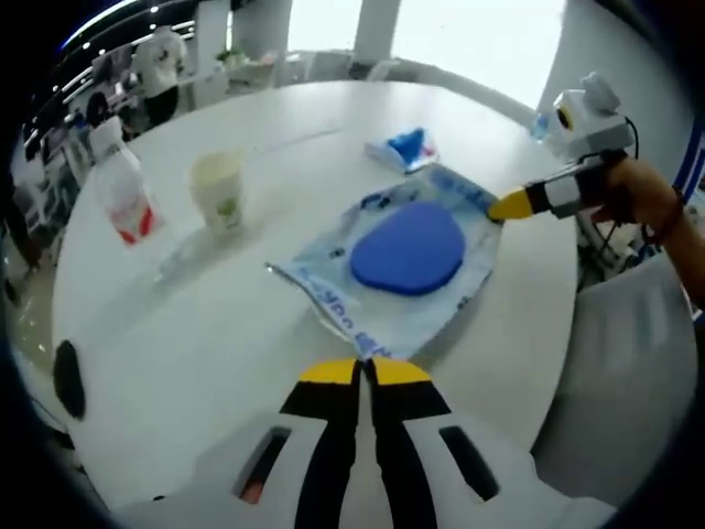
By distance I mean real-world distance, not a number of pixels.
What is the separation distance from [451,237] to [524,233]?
0.243 metres

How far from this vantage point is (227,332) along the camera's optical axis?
6.74 inches

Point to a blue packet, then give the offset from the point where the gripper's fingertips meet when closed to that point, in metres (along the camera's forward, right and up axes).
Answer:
(403,150), offset (0.256, 0.075, 0.242)

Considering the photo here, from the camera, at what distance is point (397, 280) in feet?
0.528

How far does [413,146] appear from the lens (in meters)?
0.404

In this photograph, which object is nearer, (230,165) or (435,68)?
(230,165)

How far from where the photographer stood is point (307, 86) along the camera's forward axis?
79.7cm

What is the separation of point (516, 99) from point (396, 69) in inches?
53.46

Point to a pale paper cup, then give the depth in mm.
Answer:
[218,187], 183 mm

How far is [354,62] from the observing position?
1802mm

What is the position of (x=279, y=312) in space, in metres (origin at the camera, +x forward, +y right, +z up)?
(0.193, -0.073, -0.047)

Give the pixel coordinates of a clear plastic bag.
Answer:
(451, 209)

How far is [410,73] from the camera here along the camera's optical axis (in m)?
1.974

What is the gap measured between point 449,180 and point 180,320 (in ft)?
0.993

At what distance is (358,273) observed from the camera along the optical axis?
16.3cm

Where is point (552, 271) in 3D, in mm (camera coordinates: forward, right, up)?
(279, 299, -21)

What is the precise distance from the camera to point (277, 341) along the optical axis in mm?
176

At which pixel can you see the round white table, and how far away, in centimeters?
(219,331), 17.0 centimeters

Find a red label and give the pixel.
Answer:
(144,225)

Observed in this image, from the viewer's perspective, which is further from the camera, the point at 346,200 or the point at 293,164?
the point at 293,164

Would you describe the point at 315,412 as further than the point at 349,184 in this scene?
No

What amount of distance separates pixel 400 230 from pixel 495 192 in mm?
324
